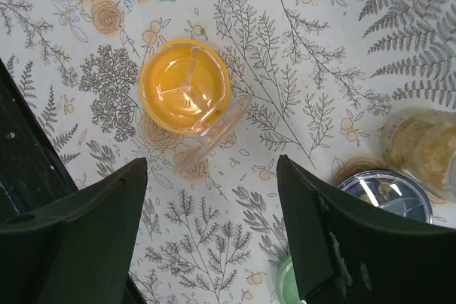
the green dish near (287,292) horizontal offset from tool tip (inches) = right 2.5
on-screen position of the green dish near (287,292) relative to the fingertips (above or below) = below
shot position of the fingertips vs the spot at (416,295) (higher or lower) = higher
